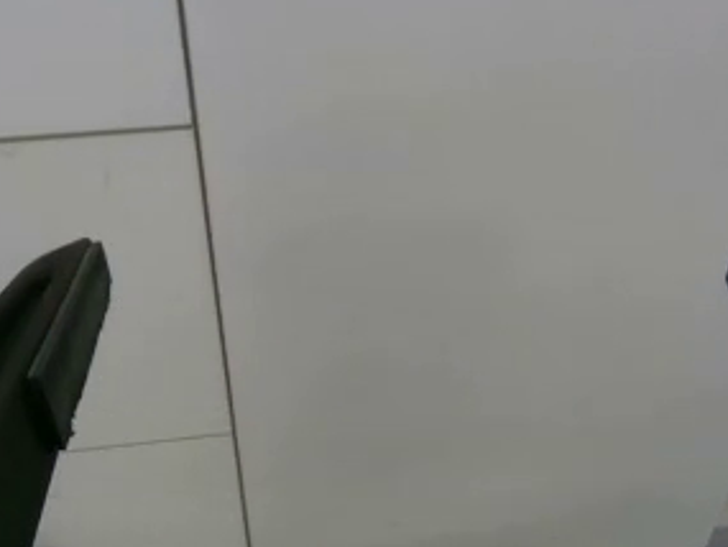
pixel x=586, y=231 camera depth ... 48.4 cm
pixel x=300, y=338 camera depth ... 49.5 cm
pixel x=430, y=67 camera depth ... 41.2 cm
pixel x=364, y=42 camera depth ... 39.9 cm
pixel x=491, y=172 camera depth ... 45.1 cm
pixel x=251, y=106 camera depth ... 40.9 cm
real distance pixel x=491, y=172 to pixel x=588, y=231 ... 7.6 cm
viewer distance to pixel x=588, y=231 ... 48.5 cm
